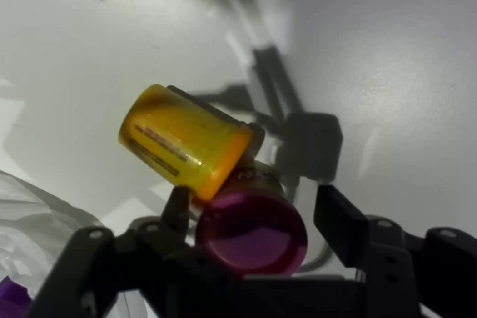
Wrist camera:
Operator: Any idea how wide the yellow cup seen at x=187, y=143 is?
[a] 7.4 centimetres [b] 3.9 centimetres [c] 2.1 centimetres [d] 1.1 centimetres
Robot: b
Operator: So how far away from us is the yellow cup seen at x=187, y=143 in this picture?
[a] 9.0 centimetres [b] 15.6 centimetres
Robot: b
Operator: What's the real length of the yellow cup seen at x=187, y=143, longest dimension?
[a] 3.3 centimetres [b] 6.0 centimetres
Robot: b
